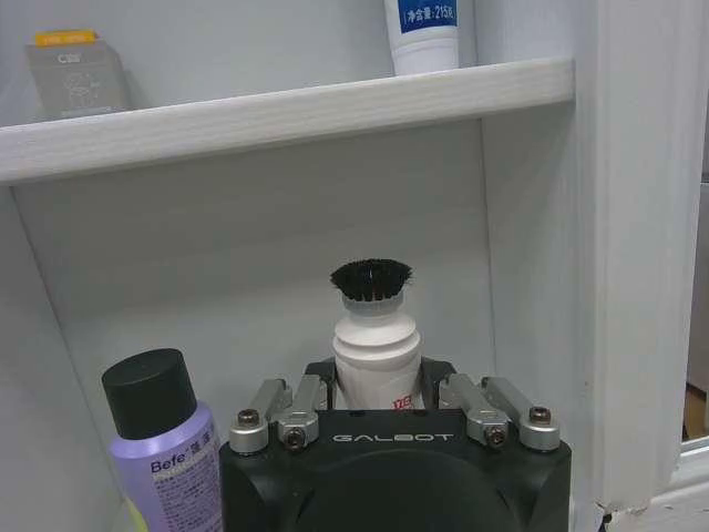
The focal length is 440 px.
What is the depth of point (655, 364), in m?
0.191
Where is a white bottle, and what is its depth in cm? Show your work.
Location: (422, 27)
Opposite edges: (389, 37), (457, 35)
Size in the image = sqrt((457 - 389)**2 + (37 - 35)**2) = 68 px
Physical size ~ 3.3 cm
Depth = focal length * physical size / size in the image = 440 * 3.3 / 68 = 21.4 cm
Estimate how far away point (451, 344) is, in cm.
30.2
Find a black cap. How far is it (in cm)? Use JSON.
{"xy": [149, 387], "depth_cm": 18.5}
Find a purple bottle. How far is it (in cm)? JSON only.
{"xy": [166, 443], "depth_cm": 18.8}
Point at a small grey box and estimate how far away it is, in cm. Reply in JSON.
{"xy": [80, 80], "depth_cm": 19.8}
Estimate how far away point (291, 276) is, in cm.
27.4
